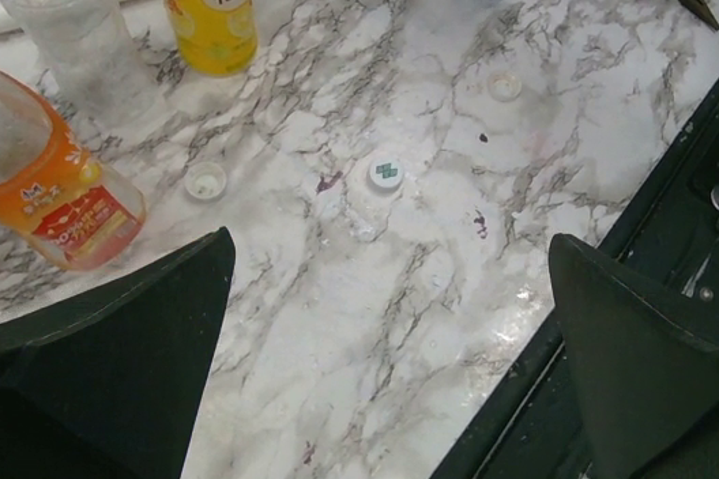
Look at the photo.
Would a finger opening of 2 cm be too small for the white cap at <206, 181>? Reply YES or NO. YES
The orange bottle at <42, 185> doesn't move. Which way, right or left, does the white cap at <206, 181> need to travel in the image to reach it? left
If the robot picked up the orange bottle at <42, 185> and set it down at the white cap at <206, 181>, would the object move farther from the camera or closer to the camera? farther
